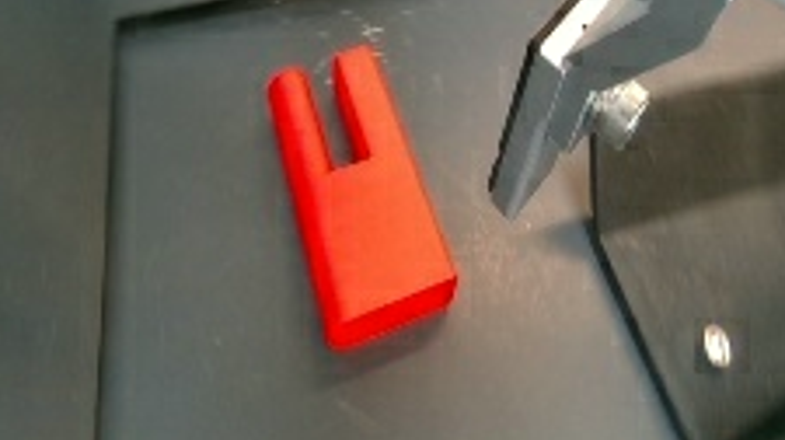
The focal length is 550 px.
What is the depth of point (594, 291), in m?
0.227
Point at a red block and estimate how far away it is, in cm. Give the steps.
Position in the image: (378, 260)
Endpoints: (298, 216), (421, 176)
Span in pixels = √((421 − 298)² + (216 − 176)²) = 129 px
Actual span ≈ 5.2 cm
Depth = focal length × actual span ÷ span in pixels = 550 × 5.2 ÷ 129 = 22.2 cm
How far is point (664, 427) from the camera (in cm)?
20.1
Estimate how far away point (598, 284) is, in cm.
22.8
